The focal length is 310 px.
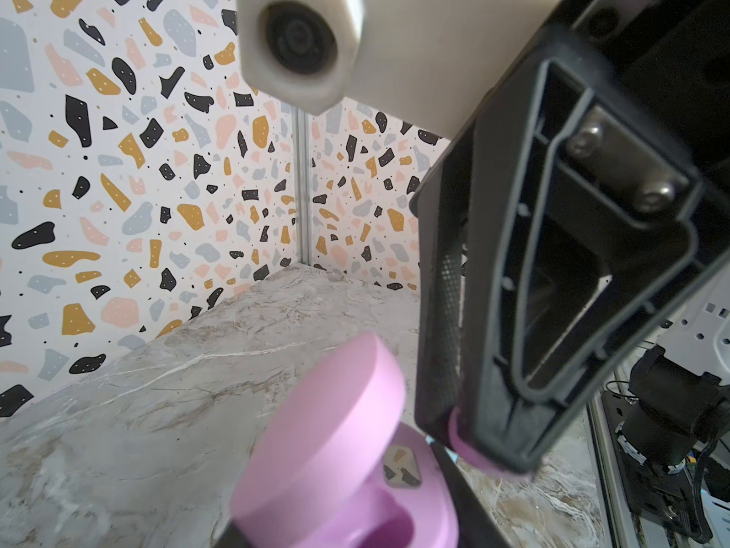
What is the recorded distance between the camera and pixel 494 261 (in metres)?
0.067

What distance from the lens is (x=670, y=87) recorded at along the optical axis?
2.85 inches

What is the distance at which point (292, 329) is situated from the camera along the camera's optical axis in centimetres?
61.1

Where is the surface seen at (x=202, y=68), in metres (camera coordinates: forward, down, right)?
(0.559, -0.346, -0.294)

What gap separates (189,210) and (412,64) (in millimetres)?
617

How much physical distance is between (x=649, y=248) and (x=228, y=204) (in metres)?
0.715

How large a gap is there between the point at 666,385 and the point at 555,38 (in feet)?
1.477

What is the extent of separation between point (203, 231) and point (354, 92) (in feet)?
2.056

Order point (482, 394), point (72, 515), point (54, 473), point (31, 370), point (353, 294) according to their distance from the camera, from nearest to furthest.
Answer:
1. point (482, 394)
2. point (72, 515)
3. point (54, 473)
4. point (31, 370)
5. point (353, 294)

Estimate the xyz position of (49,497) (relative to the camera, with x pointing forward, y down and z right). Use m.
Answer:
(0.312, 0.224, -0.340)

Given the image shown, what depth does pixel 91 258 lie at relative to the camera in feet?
1.536

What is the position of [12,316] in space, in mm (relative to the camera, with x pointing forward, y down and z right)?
(399, 52, -475)

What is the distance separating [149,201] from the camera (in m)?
0.526

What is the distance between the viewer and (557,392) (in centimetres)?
6.6

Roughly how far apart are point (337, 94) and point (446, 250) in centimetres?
5.6

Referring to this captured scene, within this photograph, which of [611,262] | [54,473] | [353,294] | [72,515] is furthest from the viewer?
[353,294]

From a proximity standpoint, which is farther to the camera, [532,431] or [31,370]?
[31,370]

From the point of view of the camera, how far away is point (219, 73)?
59.0cm

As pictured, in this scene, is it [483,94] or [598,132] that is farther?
[483,94]

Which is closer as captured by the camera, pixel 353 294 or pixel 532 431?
pixel 532 431

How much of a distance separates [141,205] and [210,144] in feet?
0.574

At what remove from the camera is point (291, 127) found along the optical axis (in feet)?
2.607

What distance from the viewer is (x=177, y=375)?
0.480 metres
